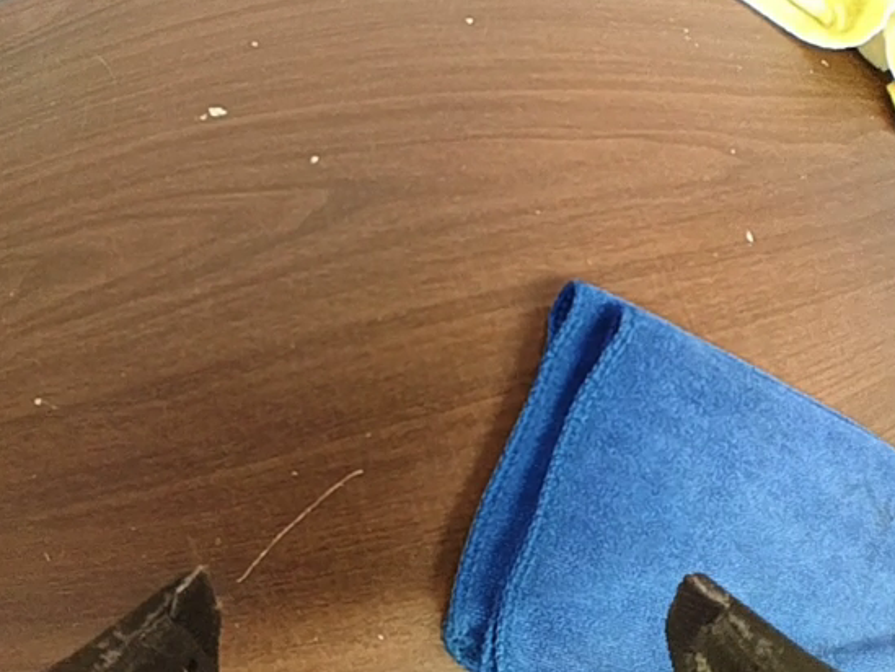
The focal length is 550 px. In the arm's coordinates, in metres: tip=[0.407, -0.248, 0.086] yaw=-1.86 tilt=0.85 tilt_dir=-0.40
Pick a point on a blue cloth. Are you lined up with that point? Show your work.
Blue cloth: pixel (661, 460)
Going straight down, the gripper lands at: (415, 591)
Error right in the image ~ 0.082 m
Error up in the image ~ 0.040 m
Image right, in the arm's axes = (cos(yaw), sin(yaw)) = (cos(-1.86), sin(-1.86)) = (-0.285, -0.958)
Image up, in the arm's axes = (-sin(yaw), cos(yaw)) = (0.958, -0.285)
Move = error right * image right + error up * image up = 0.082 * (-0.285, -0.958) + 0.040 * (0.958, -0.285) = (0.015, -0.090) m
New position = tip + move = (0.407, -0.248) + (0.015, -0.090) = (0.422, -0.338) m
Length of the move = sqrt(0.015**2 + (-0.090)**2) = 0.091 m
Lined up (within 0.02 m)? 0.091 >= 0.02, so no
